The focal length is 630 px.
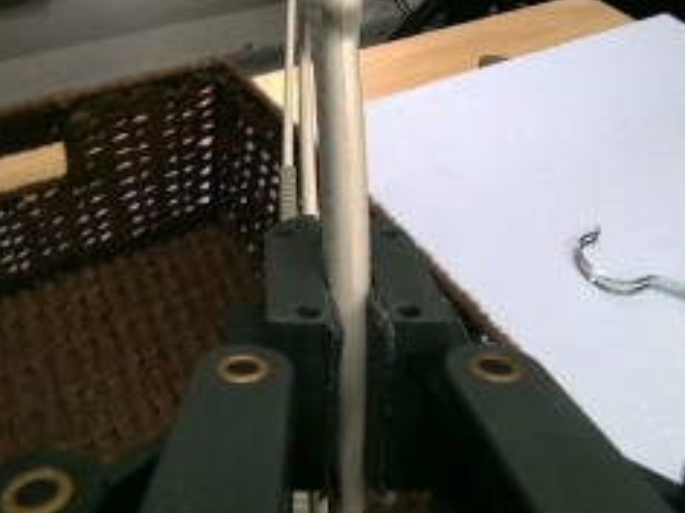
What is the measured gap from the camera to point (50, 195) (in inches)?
12.55

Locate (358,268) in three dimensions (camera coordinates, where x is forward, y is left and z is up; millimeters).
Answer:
(88, -2, -2)

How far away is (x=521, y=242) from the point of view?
1.496 feet

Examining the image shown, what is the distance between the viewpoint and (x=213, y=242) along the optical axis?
39.2 cm

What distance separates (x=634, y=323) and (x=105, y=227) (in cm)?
33.4

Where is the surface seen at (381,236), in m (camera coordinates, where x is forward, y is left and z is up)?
(0.110, -0.006, 0.004)

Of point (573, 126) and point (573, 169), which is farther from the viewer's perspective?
point (573, 126)

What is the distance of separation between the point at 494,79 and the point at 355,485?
1.839ft

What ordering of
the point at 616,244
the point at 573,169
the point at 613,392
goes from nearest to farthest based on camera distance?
the point at 613,392
the point at 616,244
the point at 573,169

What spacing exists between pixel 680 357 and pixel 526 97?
0.27 metres

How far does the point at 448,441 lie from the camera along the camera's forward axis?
7.6cm

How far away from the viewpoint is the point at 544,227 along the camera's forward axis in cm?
47.1

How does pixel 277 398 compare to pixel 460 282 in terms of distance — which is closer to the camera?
pixel 277 398

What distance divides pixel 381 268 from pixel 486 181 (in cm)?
41.7

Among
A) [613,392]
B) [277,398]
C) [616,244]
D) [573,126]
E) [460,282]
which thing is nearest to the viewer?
[277,398]

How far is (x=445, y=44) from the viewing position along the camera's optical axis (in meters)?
0.66

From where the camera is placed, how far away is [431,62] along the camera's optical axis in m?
0.63

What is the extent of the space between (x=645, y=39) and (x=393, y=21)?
4.141ft

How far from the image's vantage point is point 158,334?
34.1 cm

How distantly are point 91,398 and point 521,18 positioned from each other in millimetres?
634

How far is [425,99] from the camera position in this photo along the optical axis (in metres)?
0.55

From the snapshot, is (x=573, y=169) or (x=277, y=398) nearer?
(x=277, y=398)

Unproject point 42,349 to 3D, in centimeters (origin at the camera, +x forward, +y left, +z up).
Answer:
(32.0, 16.0, -5.0)
